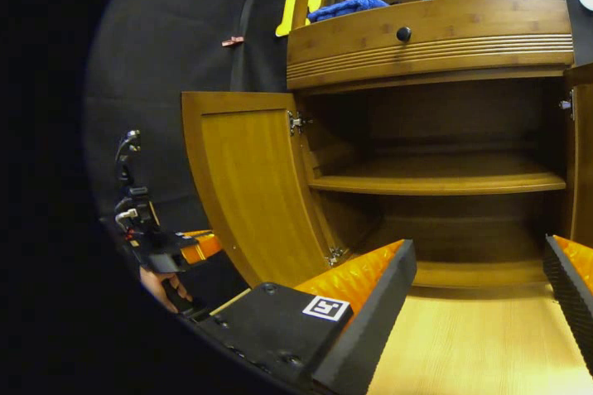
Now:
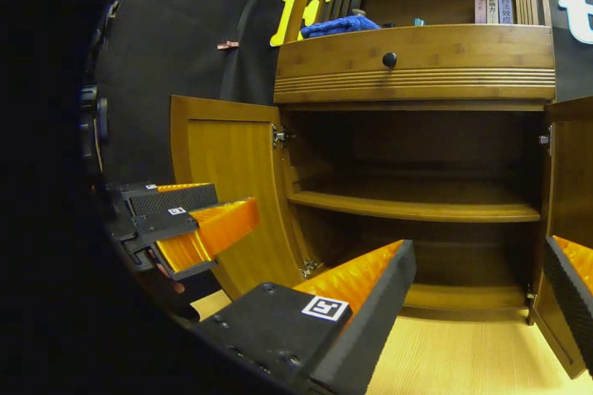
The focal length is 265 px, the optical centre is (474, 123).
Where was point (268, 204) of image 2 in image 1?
[290, 192]
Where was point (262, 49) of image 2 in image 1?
[269, 40]
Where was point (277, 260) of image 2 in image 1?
[303, 249]
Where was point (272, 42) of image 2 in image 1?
[278, 32]
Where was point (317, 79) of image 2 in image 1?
[330, 60]
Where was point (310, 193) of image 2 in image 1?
[332, 177]
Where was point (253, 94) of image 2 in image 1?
[263, 86]
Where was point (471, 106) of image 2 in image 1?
[491, 75]
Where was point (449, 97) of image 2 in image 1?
[467, 67]
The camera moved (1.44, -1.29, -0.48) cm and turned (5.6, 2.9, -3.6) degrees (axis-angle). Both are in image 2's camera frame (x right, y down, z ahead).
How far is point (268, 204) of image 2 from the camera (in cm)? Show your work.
Match in image 1: (290, 192)
Lens distortion: too large to triangulate
Estimated depth: about 39.2 cm
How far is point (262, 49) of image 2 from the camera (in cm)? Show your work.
Match in image 1: (269, 40)
Lens distortion: too large to triangulate
Estimated depth: about 87.2 cm
